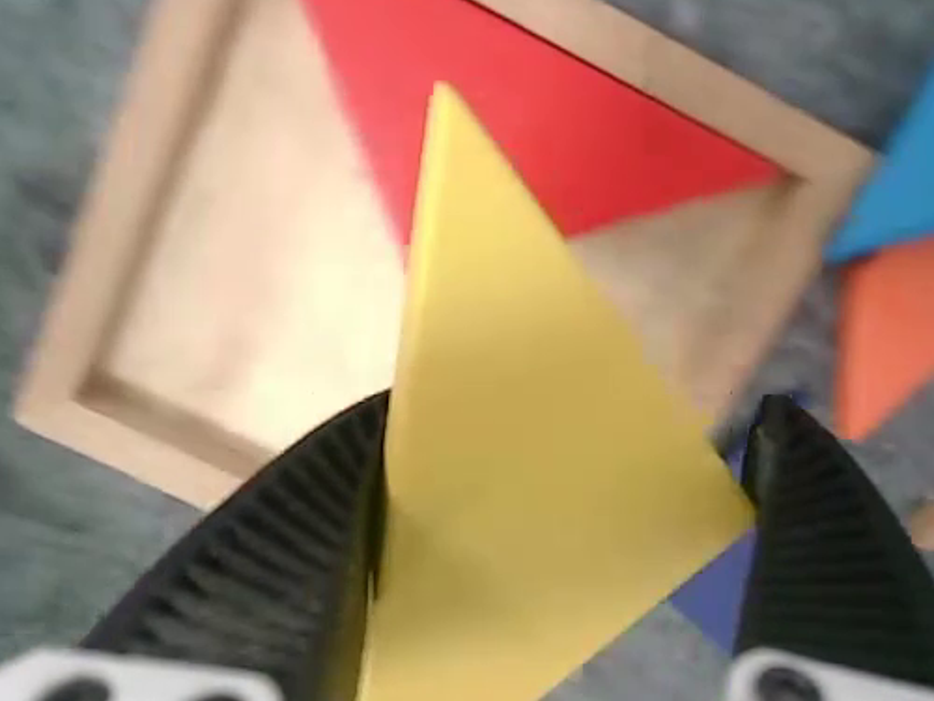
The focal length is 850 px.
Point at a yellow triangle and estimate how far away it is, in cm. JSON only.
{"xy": [561, 490], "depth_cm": 10.0}
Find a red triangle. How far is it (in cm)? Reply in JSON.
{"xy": [602, 154], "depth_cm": 14.9}
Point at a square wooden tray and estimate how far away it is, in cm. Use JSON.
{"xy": [225, 311], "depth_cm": 16.6}
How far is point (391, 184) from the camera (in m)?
0.152
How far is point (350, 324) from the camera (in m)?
0.167
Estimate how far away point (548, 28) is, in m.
0.144
